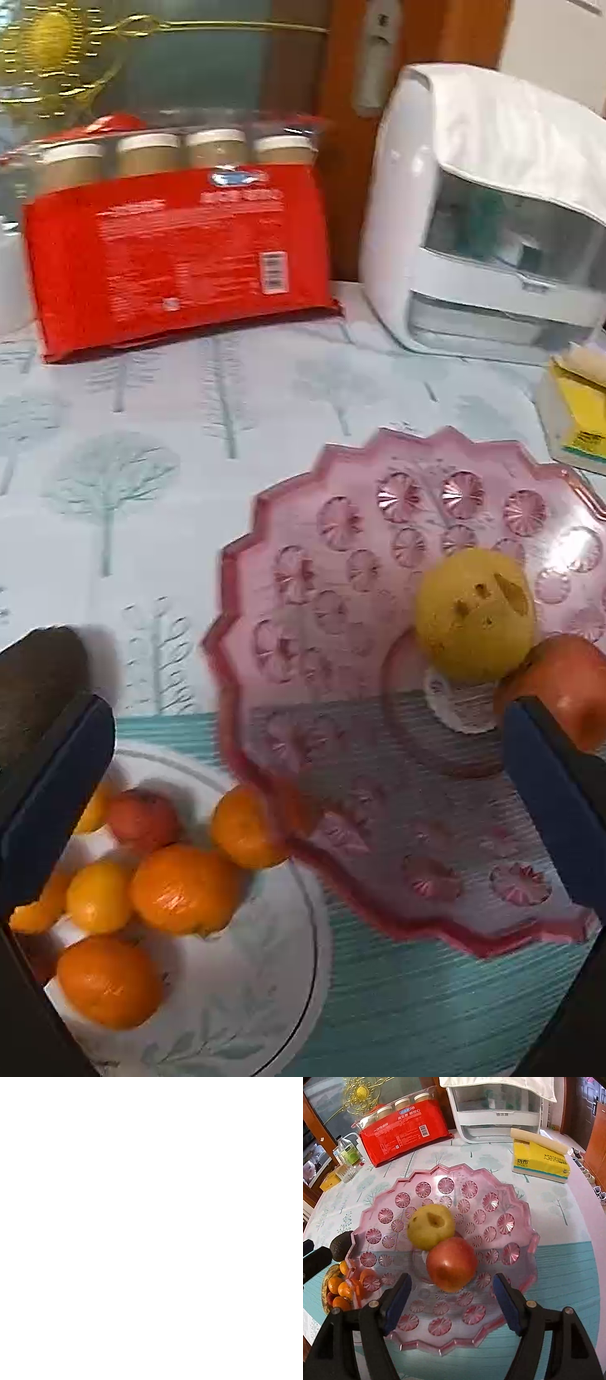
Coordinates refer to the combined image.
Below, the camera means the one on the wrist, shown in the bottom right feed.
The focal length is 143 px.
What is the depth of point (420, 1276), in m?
0.219
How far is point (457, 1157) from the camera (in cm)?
34.1
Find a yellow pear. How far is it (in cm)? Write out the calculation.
Pixel: (431, 1226)
Edges: (408, 1239), (451, 1212)
Size in the image = sqrt((451 - 408)^2 + (1239 - 1212)^2) = 51 px
Actual size ≈ 7.0 cm
Depth = focal length * actual size / size in the image = 143 * 7.0 / 51 = 19.6 cm
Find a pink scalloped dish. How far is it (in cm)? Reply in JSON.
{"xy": [519, 1207], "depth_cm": 16.5}
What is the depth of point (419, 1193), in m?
0.247
